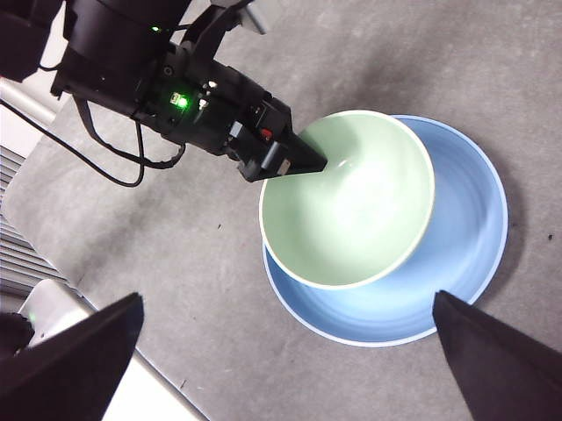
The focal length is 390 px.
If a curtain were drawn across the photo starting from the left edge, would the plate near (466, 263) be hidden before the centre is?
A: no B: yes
A
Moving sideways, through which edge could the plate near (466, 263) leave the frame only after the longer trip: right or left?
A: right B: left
B
